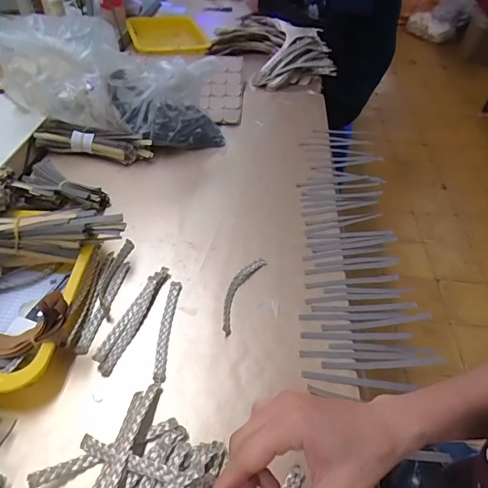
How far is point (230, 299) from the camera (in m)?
0.51
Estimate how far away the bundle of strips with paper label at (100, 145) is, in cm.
69.7
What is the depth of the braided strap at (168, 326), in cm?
47.9
